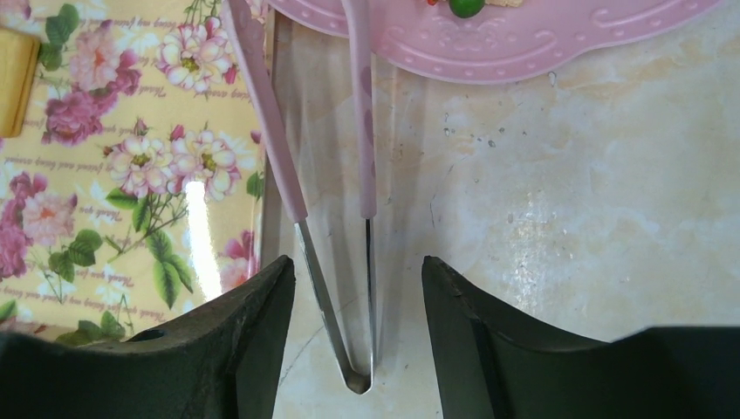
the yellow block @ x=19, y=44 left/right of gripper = left
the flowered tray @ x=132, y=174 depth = 0.198 m
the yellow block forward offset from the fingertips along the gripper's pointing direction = 0.113 m
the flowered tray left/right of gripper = left
